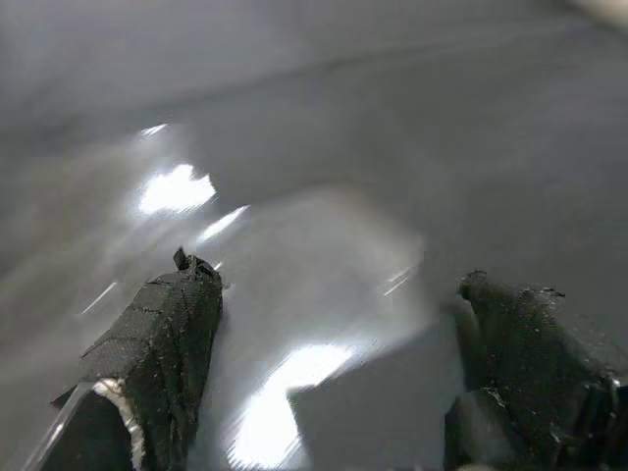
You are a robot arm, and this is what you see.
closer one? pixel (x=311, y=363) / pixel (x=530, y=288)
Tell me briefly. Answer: Pixel (x=530, y=288) is nearer the lens.
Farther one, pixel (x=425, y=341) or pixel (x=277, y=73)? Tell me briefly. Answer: Pixel (x=277, y=73) is further.
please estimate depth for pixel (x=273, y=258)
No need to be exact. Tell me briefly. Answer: 5in.
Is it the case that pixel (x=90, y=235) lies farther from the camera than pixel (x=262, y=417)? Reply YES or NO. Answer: YES.
